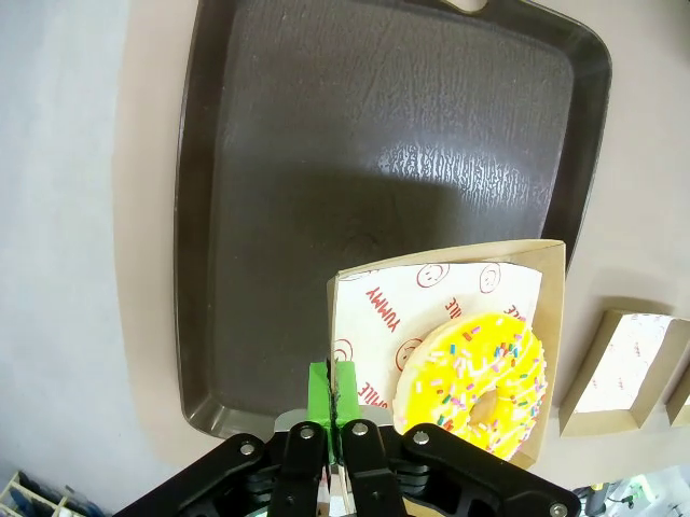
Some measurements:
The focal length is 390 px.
pixel (597, 123) range from camera (centimetres) = 22.3
the yellow donut near (474, 382) camera distance (centimetres) = 16.1
depth at pixel (57, 386) (centimetres) = 142.3
pixel (35, 167) camera distance (centimetres) = 108.2
distance camera to pixel (179, 487) (centimetres) = 7.7
distance camera to pixel (87, 347) (centimetres) = 134.0
pixel (102, 427) to pixel (408, 334) depth separation (centimetres) = 133.5
